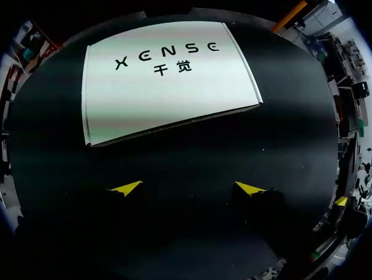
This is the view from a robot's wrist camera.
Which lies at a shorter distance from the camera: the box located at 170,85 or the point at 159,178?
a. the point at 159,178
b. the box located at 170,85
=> b. the box located at 170,85
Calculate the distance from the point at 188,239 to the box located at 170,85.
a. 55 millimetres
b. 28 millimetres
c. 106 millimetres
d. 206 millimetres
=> d. 206 millimetres
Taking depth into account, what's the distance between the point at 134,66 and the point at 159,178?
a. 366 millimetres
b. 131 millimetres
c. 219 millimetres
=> b. 131 millimetres
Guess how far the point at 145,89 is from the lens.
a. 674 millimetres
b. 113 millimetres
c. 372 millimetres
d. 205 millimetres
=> b. 113 millimetres
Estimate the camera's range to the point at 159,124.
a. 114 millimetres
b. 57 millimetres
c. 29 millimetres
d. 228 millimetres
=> a. 114 millimetres
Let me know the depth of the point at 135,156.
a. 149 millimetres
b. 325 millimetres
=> a. 149 millimetres
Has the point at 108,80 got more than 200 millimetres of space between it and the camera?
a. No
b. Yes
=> a. No
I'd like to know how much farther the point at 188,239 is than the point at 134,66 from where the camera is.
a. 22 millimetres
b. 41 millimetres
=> b. 41 millimetres
